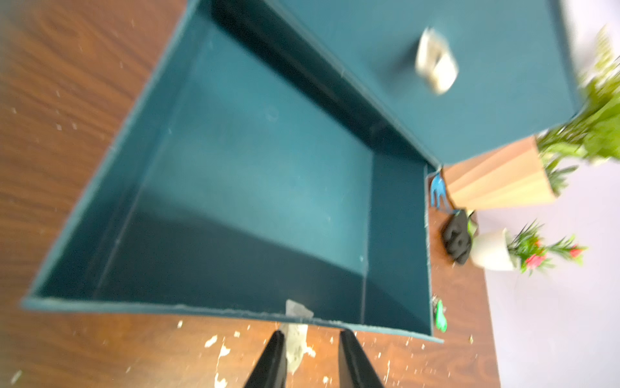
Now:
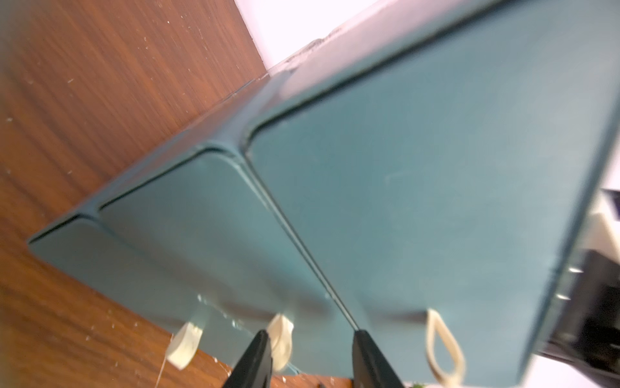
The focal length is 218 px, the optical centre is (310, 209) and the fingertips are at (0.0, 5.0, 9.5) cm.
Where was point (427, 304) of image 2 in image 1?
[424, 27]
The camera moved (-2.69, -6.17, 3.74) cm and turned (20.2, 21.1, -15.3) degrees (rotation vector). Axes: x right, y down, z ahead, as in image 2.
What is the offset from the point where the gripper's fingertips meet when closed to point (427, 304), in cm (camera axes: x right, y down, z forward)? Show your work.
Match in image 1: (424, 27)
Lens distortion: small, but non-square pixels can throw off triangulation
Estimated depth ≈ 9.1 cm
Right of the camera ≈ 4.9 cm
Down from the camera ≈ 3.7 cm
Offset = (right, down, depth) - fingertips = (4.9, 3.7, 9.1) - (0.0, 5.0, 9.5) = (4.9, -1.3, -0.4) cm
Between the fingers? maybe
